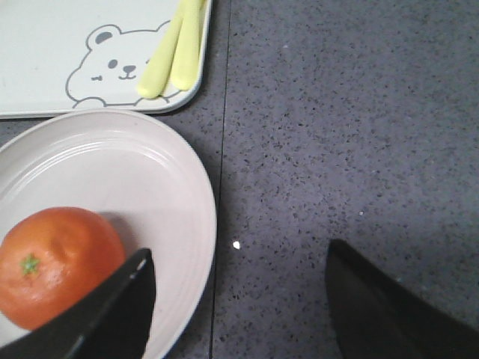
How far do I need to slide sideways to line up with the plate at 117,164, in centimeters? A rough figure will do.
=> That's 10 centimeters left.
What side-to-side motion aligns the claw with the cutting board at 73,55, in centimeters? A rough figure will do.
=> Probably 16 centimeters left.
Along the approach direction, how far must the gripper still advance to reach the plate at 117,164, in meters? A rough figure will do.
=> 0.17 meters more.
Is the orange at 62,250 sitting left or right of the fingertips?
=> That's left.
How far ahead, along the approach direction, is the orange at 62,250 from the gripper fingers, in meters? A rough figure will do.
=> About 0.07 meters along the axis.
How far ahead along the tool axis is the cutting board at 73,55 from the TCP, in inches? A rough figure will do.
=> That'd be 10 inches.
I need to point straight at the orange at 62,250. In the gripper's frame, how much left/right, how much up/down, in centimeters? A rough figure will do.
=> Shift 10 centimeters left and 4 centimeters down.
